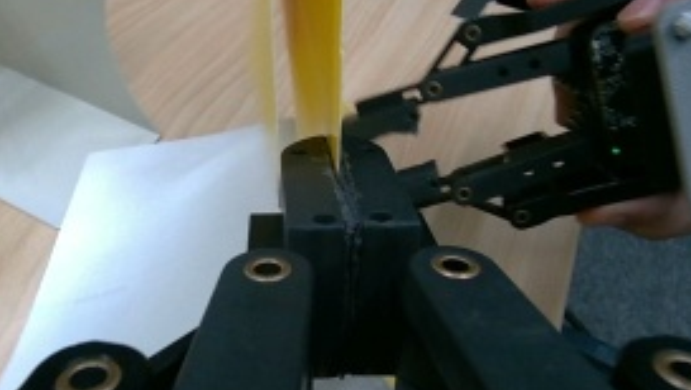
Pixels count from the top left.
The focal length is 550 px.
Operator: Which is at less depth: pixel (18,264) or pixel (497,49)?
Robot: Pixel (18,264)
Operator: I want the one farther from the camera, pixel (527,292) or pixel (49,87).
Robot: Pixel (49,87)
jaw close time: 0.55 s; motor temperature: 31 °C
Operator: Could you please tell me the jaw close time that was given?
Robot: The jaw close time given is 0.55 s.
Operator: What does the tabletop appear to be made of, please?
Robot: It appears to be made of wood, or a material with a wood-grain finish.
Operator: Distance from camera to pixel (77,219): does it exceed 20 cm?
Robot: Yep
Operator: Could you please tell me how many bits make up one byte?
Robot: Eight bits.
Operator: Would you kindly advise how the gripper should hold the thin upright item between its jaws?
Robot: Please hold it with a gentle but steady grip, so that it neither slips nor bends.
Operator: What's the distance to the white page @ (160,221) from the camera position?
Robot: 28.8 cm
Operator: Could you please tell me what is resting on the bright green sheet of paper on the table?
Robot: The paper lying on the table is actually white rather than green.
